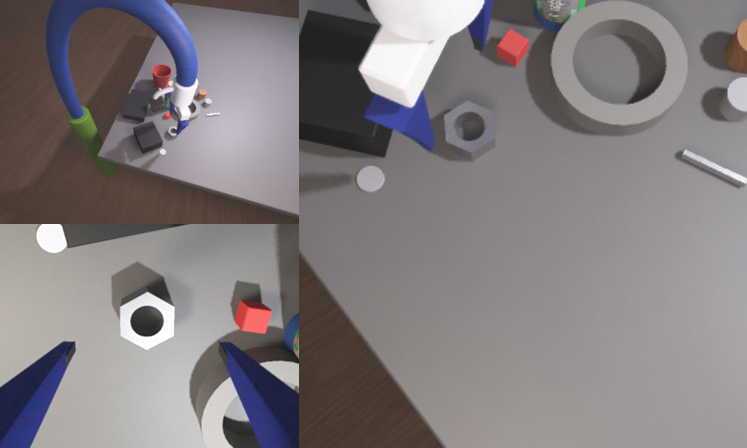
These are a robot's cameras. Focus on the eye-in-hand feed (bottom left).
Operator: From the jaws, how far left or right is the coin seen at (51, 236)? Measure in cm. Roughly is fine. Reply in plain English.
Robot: Taken left-right from the claw, the coin seen at (51, 236) is located 7 cm left.
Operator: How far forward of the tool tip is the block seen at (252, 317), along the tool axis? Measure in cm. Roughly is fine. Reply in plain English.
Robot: Along the tool axis, the block seen at (252, 317) sits beyond the tool tip by 6 cm.
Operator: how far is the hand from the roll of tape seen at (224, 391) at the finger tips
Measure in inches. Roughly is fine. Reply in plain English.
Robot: Straight-line range from the fingertips to the roll of tape seen at (224, 391): 4 in.
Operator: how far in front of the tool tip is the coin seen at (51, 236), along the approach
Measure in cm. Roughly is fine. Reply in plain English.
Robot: The approach depth from the fingertips to the coin seen at (51, 236) is about 7 cm.
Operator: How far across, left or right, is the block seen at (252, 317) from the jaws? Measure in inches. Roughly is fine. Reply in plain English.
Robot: Laterally, the block seen at (252, 317) lies away from the gripper tips by 3 in right.
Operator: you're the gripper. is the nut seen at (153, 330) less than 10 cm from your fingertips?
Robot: Yes
